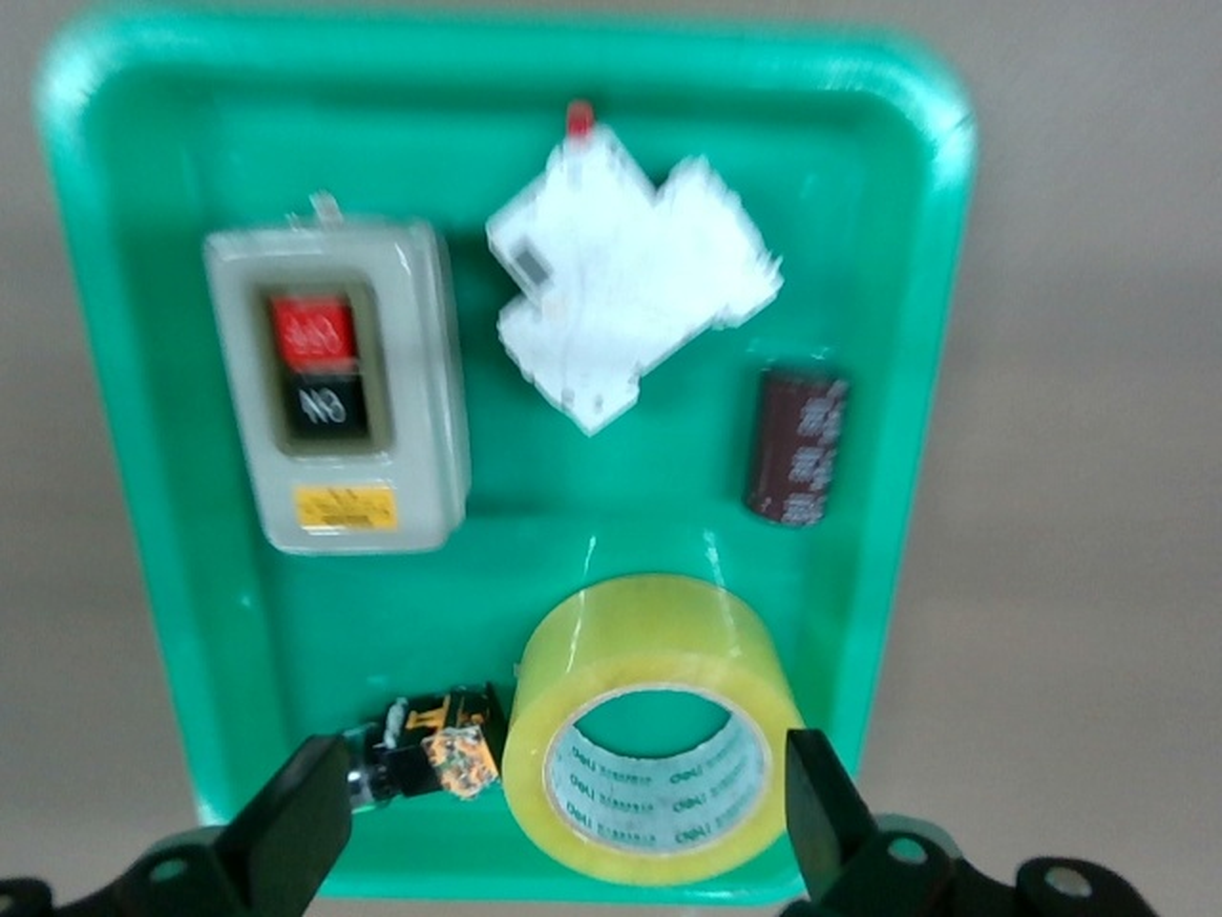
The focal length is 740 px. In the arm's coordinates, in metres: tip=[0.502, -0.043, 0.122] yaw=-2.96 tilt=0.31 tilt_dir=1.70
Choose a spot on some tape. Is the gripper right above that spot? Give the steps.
Tape: pixel (676, 820)
Spot straight below the gripper: (592, 506)
Error right in the picture ≈ 0.031 m
Error up in the picture ≈ -0.122 m
Picture right, in the arm's axes = (cos(yaw), sin(yaw)) = (cos(-2.96), sin(-2.96)) = (-0.984, -0.181)
Picture up, in the arm's axes = (-sin(yaw), cos(yaw)) = (0.181, -0.984)
Move = error right × picture right + error up × picture up = 0.031 × (-0.984, -0.181) + (-0.122) × (0.181, -0.984) = (-0.053, 0.114) m
New position = tip + move = (0.502, -0.043) + (-0.053, 0.114) = (0.449, 0.071) m
Distance to move = √((-0.053)² + 0.114²) = 0.126 m
Lined up (within 0.02 m)? 0.126 ≥ 0.02, so no
